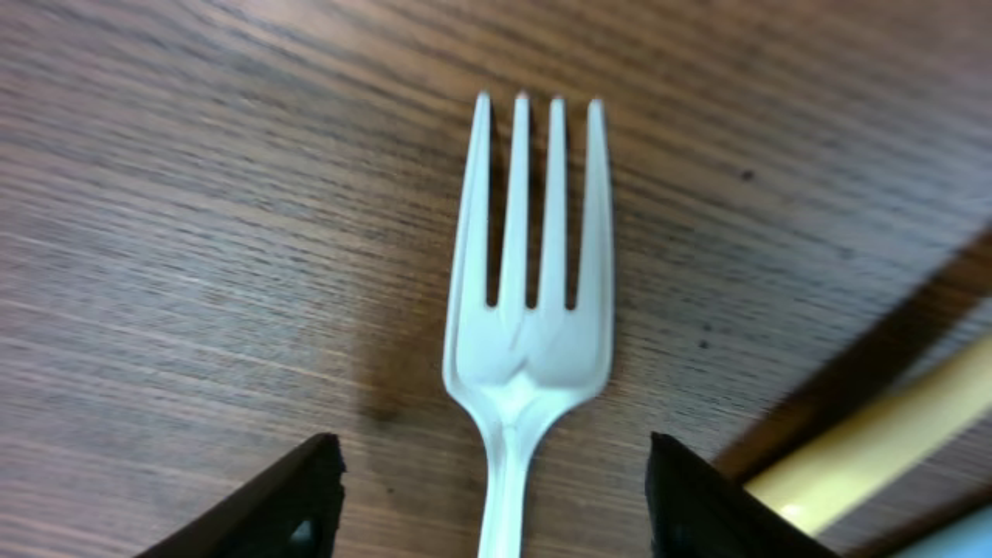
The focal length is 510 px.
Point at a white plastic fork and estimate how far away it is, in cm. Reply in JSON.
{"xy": [529, 357], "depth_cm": 9.8}
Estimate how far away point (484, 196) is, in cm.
8.9
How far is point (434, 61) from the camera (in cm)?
8.1
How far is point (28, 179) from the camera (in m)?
0.09
